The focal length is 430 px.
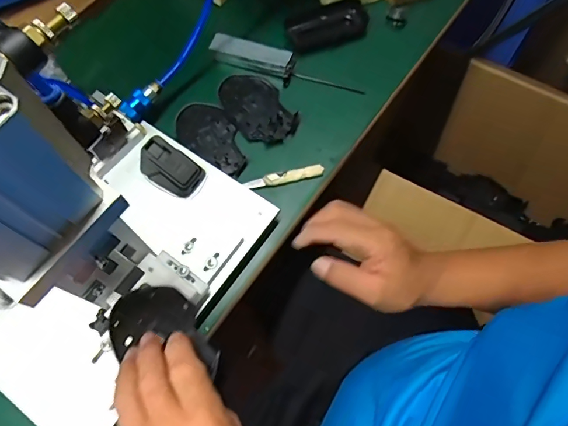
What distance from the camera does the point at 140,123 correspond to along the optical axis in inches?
20.32

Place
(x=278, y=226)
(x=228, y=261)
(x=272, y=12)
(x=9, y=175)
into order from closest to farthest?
(x=9, y=175) < (x=228, y=261) < (x=278, y=226) < (x=272, y=12)

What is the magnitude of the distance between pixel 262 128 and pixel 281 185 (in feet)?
0.27

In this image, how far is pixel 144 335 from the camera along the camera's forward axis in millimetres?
359

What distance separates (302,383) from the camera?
725 mm

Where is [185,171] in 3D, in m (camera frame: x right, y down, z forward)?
(-0.108, -0.046, 0.476)

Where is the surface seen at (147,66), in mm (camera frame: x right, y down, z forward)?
(-218, -233, 694)

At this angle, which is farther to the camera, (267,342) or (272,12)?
(267,342)

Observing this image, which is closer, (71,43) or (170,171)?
(170,171)

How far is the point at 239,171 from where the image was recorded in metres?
0.52

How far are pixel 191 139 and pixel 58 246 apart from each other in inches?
13.52

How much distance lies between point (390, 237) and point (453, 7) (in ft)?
1.32

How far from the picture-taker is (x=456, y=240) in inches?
28.61

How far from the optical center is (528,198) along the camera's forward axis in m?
1.08

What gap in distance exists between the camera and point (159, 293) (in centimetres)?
39.0

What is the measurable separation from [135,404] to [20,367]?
18.2 centimetres

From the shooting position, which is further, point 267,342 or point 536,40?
point 536,40

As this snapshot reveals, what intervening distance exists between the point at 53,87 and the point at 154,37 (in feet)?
1.71

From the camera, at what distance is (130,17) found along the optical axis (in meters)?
0.66

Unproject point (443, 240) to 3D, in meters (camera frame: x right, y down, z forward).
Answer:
(0.269, 0.046, 0.735)

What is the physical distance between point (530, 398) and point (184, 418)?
0.22m

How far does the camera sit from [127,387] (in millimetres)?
319

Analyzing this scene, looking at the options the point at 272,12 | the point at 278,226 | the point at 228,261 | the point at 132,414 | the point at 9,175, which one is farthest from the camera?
the point at 272,12
